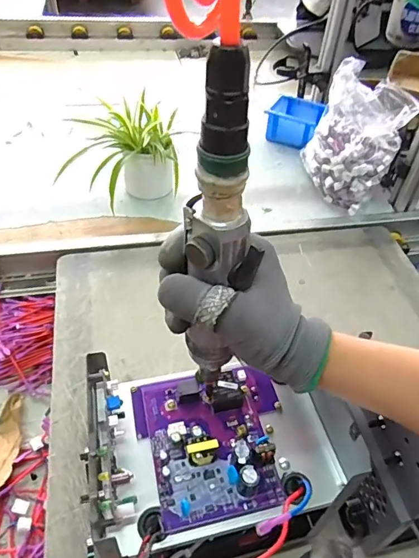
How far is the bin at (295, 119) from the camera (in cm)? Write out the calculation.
Endpoints: (266, 112), (317, 125)
True size: about 12.0 cm
Size in pixels = sqrt((317 - 266)^2 + (125 - 112)^2) = 53 px
Focal length: about 440 px
Depth = focal length * true size / size in pixels = 440 * 12.0 / 53 = 99.6 cm
